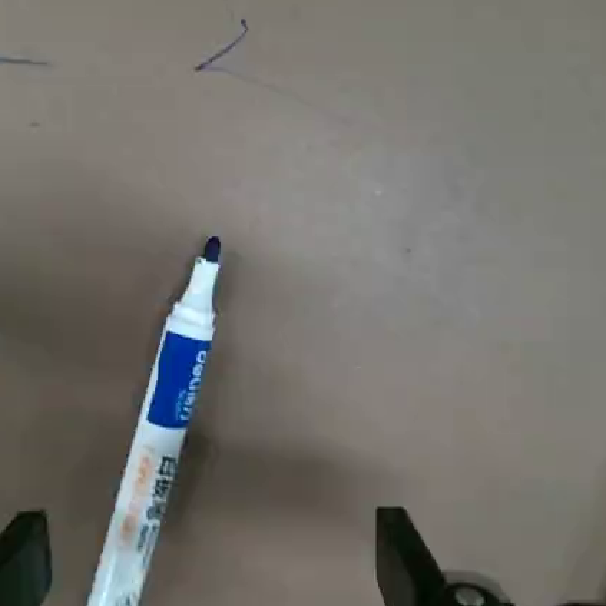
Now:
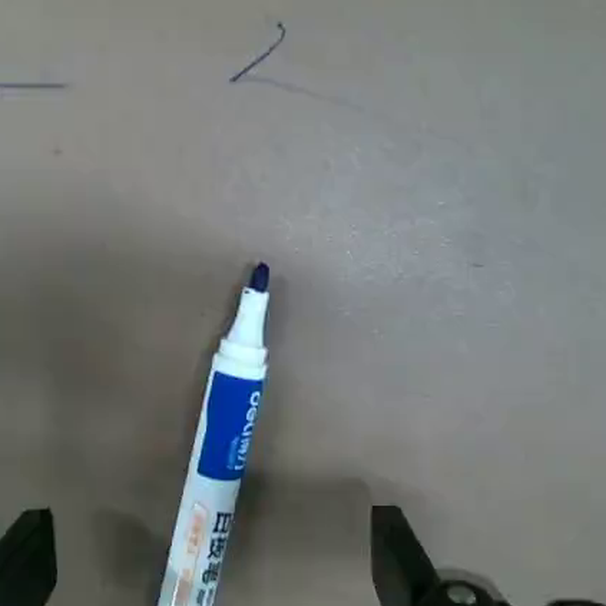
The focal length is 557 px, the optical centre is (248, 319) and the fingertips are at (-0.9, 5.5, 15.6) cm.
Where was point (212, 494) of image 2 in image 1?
[159, 440]
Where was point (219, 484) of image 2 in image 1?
[166, 432]
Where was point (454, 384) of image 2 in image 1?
[384, 359]
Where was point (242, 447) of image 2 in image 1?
[188, 400]
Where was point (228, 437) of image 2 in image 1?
[176, 390]
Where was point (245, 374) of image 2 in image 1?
[194, 335]
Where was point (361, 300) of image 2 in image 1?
[305, 279]
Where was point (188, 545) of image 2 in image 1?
[135, 484]
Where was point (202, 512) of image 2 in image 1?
[149, 455]
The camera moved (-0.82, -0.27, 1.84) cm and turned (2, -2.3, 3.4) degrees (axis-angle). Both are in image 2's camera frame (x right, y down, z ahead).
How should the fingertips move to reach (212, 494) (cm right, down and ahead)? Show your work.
In image 1: (159, 440)
Lens distortion: small
Without the rotation = (159, 440) rotated by (-2, 2.3, -3.4) degrees = (189, 464)
Shift in y = 464 - 494 = -30 px
Pixels from centre = 464 - 319 = 145 px
Depth = (focal length · move down - pixels from centre · move ahead) / shift = (557 · (-0.27) - 145 · 1.84) / (-30) = (-150.39 - 266.8) / (-30) = -417.19 / (-30) = 13.9 cm
Right of the camera = (x - centre x) · depth / focal length = (212 - 248) · 13.9 / 557 = -0.9 cm
Down from the camera = (y - centre y) · depth / focal length = (494 - 319) · 13.9 / 557 = 4.4 cm
From the fingertips = (right, down, depth) - fingertips = (-0.9, 4.4, 13.9) - (-0.9, 5.5, 15.6) = (0.0, -1.1, -1.7) cm
Between the fingers? maybe
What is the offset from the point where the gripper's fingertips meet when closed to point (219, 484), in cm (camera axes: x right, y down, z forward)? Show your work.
In image 1: (166, 432)
Lens distortion: small
Without the rotation = (166, 432) rotated by (-2, 2.3, -3.4) degrees = (196, 456)
Shift in y = 456 - 484 = -28 px
Pixels from centre = 456 - 319 = 137 px
Depth = (focal length · move down - pixels from centre · move ahead) / shift = (557 · (-0.27) - 137 · 1.84) / (-28) = (-150.39 - 252.08) / (-28) = -402.47 / (-28) = 14.4 cm
Right of the camera = (x - centre x) · depth / focal length = (219 - 248) · 14.4 / 557 = -0.7 cm
Down from the camera = (y - centre y) · depth / focal length = (484 - 319) · 14.4 / 557 = 4.3 cm
From the fingertips = (right, down, depth) - fingertips = (-0.7, 4.3, 14.4) - (-0.9, 5.5, 15.6) = (0.2, -1.2, -1.2) cm
Between the fingers? maybe
